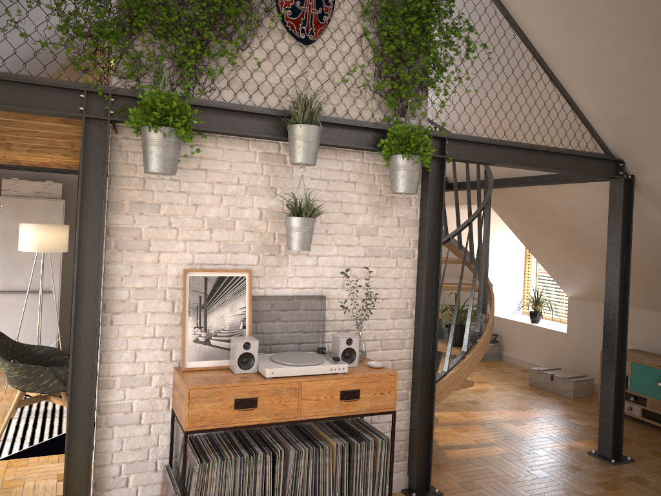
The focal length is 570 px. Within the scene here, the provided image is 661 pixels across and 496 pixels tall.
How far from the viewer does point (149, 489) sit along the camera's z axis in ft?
10.9

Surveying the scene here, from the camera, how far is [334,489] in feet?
10.9

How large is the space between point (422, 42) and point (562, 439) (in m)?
3.75

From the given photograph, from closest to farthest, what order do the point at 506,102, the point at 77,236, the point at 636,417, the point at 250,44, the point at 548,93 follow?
the point at 77,236, the point at 250,44, the point at 548,93, the point at 506,102, the point at 636,417

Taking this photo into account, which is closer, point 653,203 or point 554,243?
point 653,203

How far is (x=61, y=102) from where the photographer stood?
307 centimetres

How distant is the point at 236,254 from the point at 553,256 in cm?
460

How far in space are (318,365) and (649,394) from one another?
408cm

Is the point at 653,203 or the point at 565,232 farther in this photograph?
the point at 565,232

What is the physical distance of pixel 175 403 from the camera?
10.6 ft

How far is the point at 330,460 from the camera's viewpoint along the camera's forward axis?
130 inches

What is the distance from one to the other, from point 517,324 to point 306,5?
6.08m

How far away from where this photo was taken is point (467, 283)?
5.60m

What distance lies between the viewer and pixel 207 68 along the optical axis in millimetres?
3430

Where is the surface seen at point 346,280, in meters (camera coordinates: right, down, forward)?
(0.11, 0.38, 3.83)

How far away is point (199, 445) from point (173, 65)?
7.16 feet

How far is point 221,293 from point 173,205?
593 millimetres

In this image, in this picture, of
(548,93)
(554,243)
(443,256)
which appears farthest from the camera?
(443,256)

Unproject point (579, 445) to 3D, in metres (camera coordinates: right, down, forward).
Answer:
(2.22, 1.97, 5.08)

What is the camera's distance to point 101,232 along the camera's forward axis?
10.3 ft

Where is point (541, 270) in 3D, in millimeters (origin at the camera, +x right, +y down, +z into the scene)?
(3219, 709, 8709)

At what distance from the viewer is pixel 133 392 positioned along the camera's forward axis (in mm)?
3282

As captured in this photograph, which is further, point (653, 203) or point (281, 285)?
point (653, 203)
